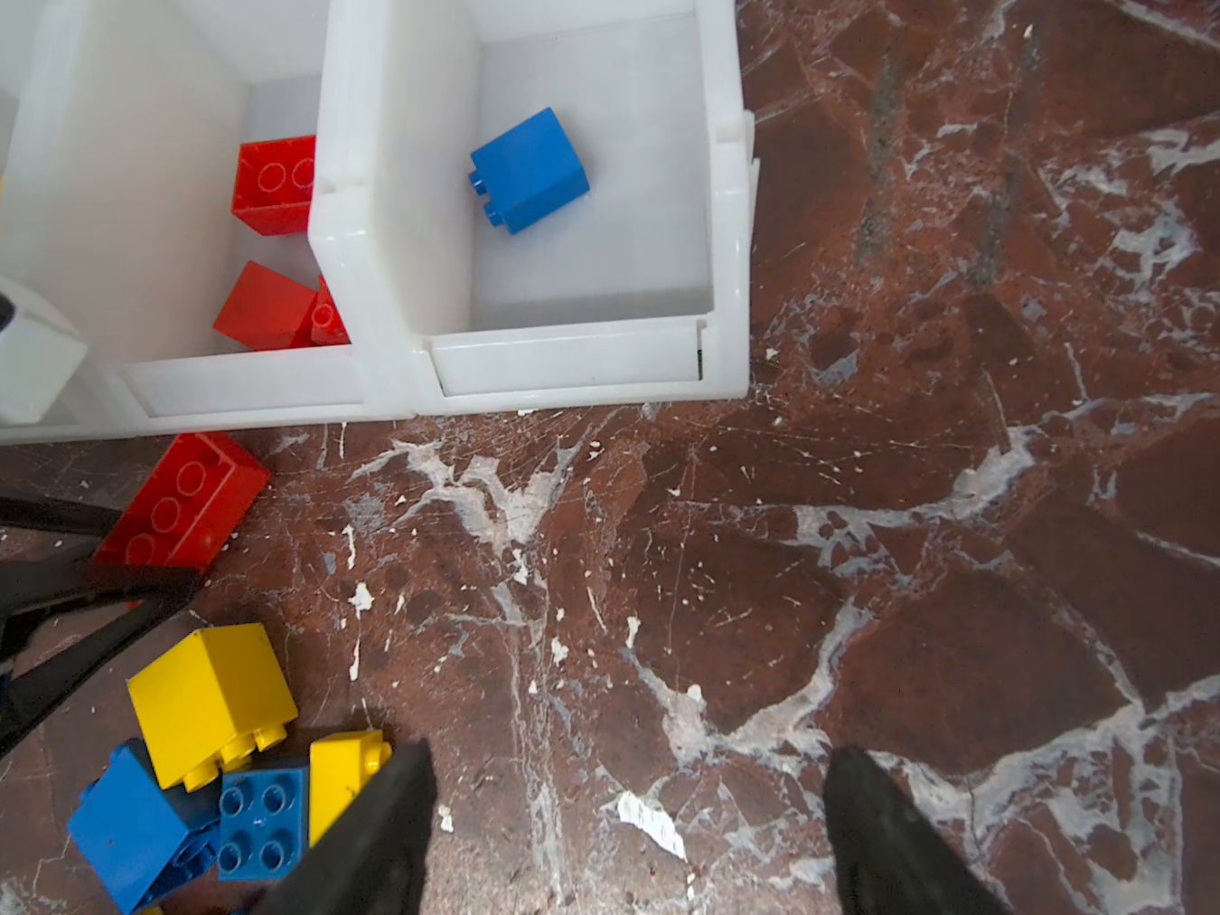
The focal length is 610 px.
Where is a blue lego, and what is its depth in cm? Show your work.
Position in the image: (526, 173)
Edges: (488, 196), (572, 146)
Size in the image = √((572 − 488)² + (196 − 146)²) = 98 px
Real size ≈ 3.9 cm
Depth = focal length × real size / size in the image = 610 × 3.9 / 98 = 24.3 cm
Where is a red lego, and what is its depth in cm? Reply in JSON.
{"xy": [206, 481], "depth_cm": 23.9}
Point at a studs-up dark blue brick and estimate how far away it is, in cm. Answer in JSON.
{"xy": [260, 794], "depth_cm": 21.3}
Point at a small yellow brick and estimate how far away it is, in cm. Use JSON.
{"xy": [351, 756], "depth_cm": 21.4}
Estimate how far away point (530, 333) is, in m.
0.205
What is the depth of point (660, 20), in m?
0.272
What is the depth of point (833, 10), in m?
0.262
